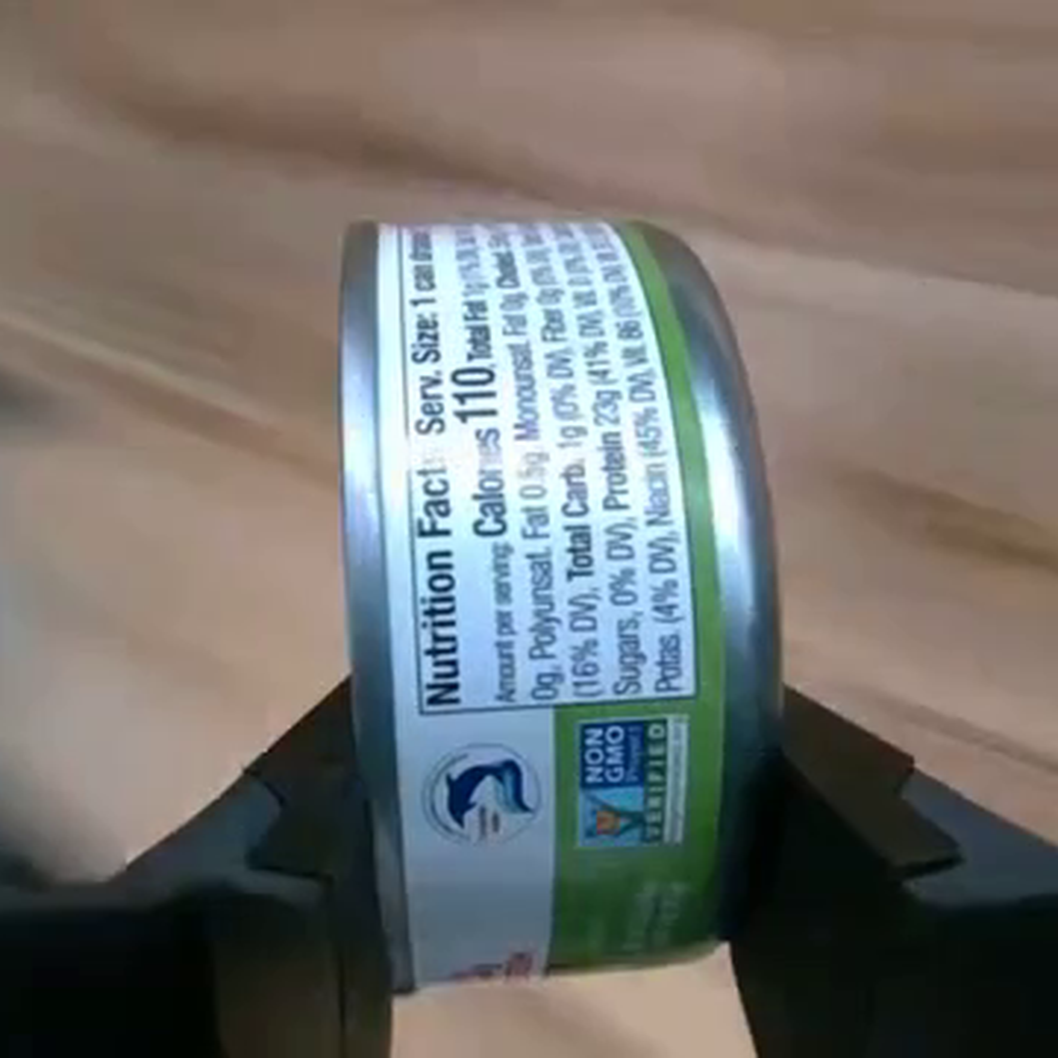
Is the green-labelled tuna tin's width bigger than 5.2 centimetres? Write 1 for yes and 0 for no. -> 0
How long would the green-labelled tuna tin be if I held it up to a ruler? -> 6.9 centimetres
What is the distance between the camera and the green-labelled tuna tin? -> 7.5 centimetres
